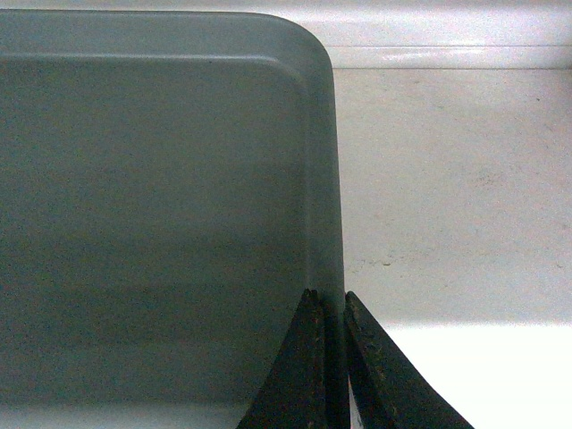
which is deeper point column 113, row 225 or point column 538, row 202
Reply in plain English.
My answer is point column 538, row 202.
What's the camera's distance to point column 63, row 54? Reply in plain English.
About 159 mm from the camera.
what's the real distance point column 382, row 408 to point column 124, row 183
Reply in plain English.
Somewhere around 109 mm.
